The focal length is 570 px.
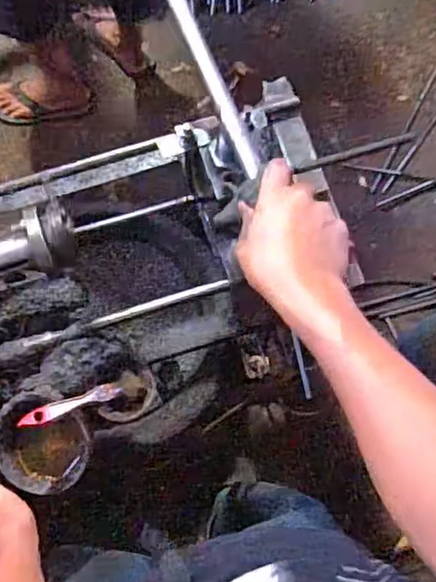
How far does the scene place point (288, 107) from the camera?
74.1 centimetres

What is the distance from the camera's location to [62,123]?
1.488 m

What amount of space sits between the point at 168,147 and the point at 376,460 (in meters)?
0.395

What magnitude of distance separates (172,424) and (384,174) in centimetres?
85.2

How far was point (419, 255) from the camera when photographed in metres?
1.480

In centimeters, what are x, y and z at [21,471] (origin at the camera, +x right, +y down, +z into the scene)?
(-24.3, 22.3, 68.4)

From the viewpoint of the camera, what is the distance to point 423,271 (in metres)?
1.477

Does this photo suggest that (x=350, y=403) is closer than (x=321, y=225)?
Yes

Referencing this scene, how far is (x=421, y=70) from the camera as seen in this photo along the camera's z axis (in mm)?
1576

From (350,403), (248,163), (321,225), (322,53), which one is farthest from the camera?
(322,53)

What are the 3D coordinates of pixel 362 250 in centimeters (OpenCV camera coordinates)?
(37.6, -10.5, 152.0)

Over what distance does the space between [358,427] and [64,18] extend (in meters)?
1.360

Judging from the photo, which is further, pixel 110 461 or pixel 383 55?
pixel 383 55

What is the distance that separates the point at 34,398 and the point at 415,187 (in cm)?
116.1

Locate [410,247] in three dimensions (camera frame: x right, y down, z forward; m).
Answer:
(0.487, -0.109, 1.488)

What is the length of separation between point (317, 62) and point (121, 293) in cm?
108.7

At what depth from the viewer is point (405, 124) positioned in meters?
1.553

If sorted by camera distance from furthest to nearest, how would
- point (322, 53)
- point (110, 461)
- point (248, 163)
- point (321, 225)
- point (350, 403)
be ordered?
point (322, 53) > point (110, 461) > point (248, 163) > point (321, 225) > point (350, 403)

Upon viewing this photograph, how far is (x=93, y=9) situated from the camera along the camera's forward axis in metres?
1.431

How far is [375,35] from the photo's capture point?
1569 millimetres

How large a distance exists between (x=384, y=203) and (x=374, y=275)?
186 mm

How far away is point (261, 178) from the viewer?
20.27 inches
